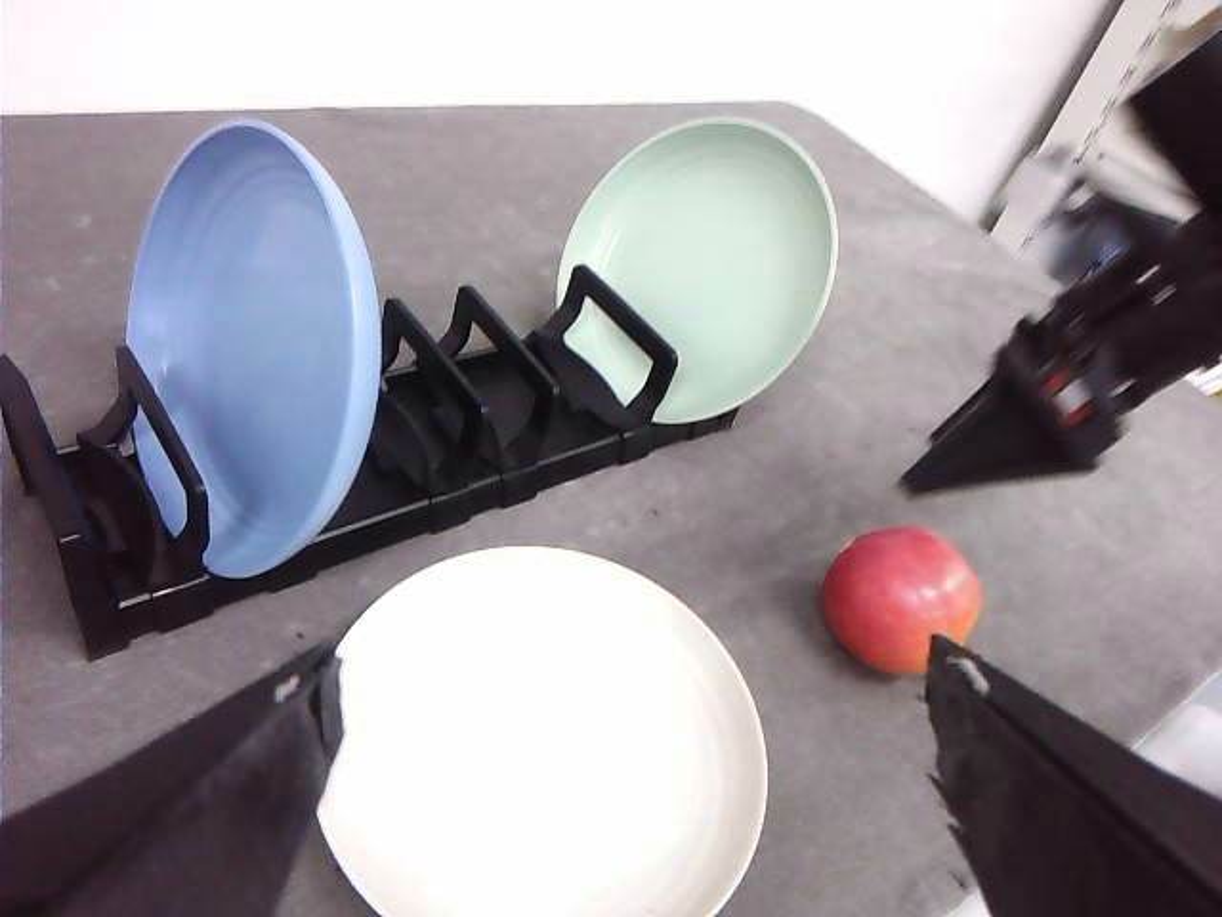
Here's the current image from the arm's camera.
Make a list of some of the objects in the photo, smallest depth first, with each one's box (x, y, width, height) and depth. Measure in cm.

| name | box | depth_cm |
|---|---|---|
| white plate | [319, 548, 449, 369] | 40.8 |
| blue plate | [126, 120, 254, 457] | 42.3 |
| black dish rack | [0, 266, 735, 393] | 45.9 |
| red apple | [821, 527, 162, 147] | 46.1 |
| light green plate | [558, 118, 278, 304] | 58.8 |

